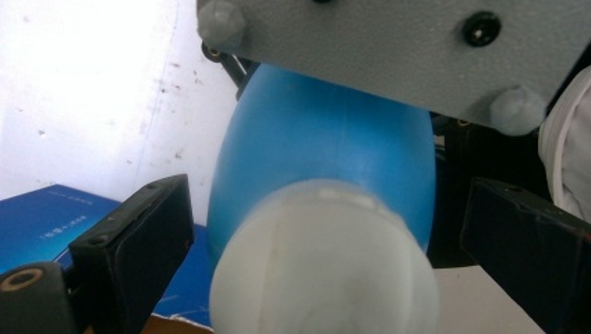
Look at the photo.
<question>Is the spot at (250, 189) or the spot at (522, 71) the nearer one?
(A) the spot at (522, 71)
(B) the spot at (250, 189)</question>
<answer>A</answer>
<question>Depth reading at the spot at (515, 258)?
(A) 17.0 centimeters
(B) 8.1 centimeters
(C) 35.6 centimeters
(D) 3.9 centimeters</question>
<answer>B</answer>
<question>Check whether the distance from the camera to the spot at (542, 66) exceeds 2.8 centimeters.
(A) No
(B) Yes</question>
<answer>B</answer>
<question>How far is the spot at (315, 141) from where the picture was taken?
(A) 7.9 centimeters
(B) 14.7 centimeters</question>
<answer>A</answer>
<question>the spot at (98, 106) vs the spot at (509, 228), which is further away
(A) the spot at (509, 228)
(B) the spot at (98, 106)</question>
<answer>B</answer>
